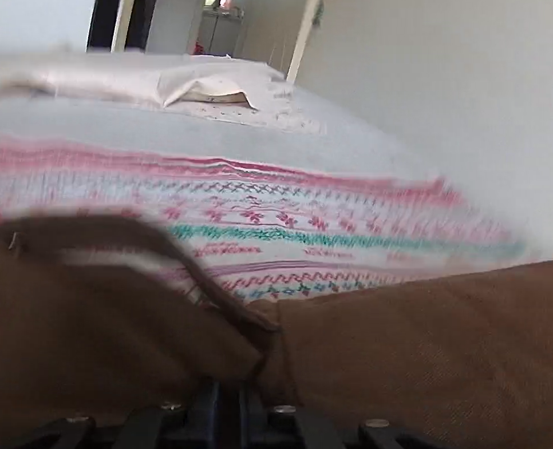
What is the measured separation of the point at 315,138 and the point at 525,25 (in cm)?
89.8

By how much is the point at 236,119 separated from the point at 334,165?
0.15 meters

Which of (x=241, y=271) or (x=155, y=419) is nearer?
(x=155, y=419)

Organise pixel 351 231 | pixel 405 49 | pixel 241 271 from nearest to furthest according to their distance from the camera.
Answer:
1. pixel 241 271
2. pixel 351 231
3. pixel 405 49

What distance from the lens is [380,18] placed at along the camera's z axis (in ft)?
4.75

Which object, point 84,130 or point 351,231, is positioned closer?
point 351,231

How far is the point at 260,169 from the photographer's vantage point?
38.4cm

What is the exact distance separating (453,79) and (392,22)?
0.36 meters

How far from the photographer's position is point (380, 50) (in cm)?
146.2

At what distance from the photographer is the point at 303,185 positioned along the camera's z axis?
37.0cm

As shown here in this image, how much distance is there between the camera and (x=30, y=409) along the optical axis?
0.10 meters

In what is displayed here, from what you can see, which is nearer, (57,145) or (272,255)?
(272,255)

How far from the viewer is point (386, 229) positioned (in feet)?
1.08

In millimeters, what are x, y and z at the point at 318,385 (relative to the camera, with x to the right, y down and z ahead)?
(14, 52, 133)

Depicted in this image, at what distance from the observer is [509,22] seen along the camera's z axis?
39.39 inches

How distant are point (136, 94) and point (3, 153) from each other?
0.821ft

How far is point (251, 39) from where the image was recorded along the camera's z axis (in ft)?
7.26

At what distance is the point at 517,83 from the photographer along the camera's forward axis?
1010mm

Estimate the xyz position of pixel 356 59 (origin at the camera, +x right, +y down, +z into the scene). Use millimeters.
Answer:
(319, -653, 1574)

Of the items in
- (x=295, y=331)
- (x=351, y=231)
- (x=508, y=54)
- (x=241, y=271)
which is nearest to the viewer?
(x=295, y=331)

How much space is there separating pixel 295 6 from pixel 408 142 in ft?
2.95

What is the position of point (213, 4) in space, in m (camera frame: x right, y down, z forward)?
(-0.494, -1.979, 3.417)

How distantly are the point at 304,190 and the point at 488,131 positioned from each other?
3.235ft
